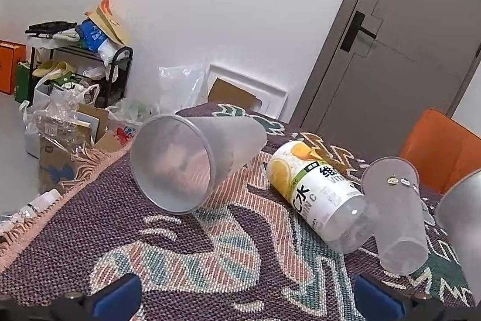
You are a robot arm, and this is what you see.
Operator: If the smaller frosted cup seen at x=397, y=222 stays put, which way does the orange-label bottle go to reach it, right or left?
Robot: Right
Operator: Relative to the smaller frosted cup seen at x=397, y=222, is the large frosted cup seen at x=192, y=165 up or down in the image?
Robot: Up
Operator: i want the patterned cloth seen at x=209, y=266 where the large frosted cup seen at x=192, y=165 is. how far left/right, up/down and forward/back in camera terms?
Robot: Left 15 mm, then up 78 mm, then forward 8 mm
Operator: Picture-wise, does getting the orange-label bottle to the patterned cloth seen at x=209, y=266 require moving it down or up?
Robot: Down
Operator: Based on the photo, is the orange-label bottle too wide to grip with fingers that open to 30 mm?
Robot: Yes
